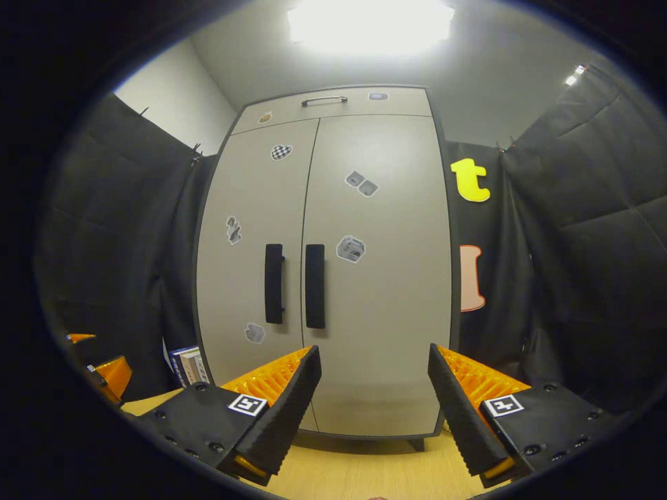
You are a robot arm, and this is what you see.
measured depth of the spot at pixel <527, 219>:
57 cm
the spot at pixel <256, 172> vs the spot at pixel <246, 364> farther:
The spot at pixel <256, 172>
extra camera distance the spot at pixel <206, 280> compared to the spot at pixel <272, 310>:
7 cm
